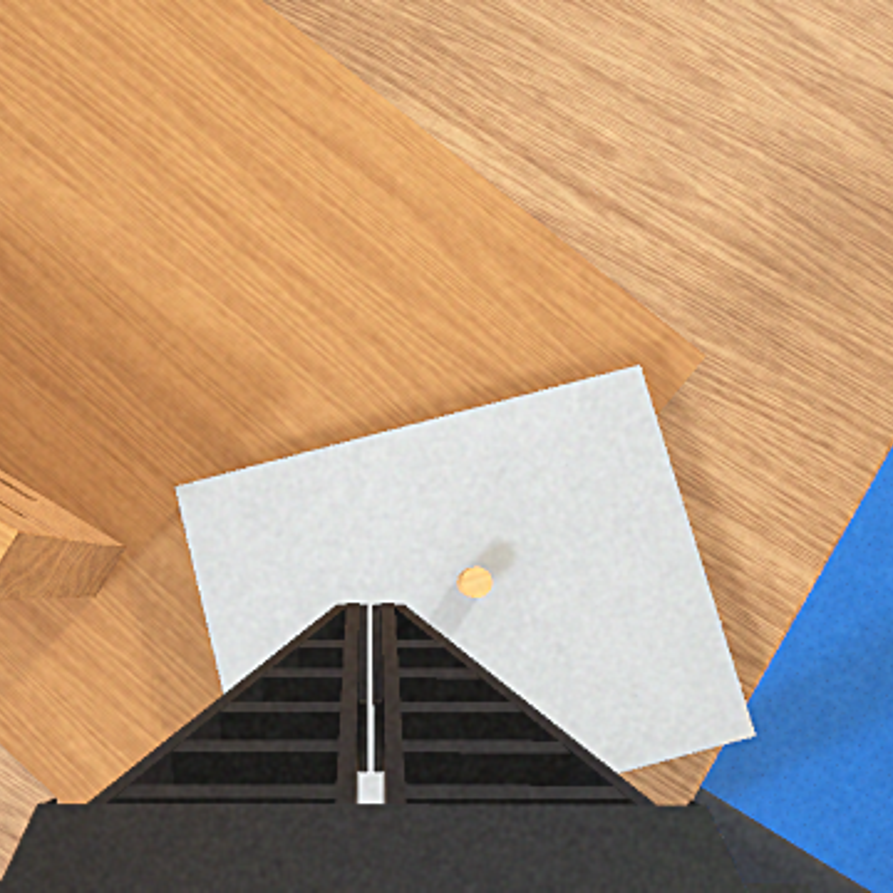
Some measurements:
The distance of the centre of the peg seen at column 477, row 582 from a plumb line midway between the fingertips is 1.6 in.
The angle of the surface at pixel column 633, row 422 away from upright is 90°.
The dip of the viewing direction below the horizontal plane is 81°.
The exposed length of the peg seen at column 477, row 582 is 0.8 in.
